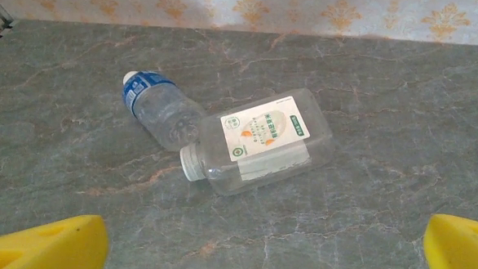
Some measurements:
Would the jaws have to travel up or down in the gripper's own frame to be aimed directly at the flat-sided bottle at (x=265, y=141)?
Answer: down
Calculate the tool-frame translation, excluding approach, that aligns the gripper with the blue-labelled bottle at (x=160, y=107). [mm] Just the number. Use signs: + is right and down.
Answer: [-119, 84]
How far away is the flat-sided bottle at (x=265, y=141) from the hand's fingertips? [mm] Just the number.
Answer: 245
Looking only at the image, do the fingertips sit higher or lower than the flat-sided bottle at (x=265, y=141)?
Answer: lower
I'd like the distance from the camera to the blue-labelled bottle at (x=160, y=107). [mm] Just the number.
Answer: 362
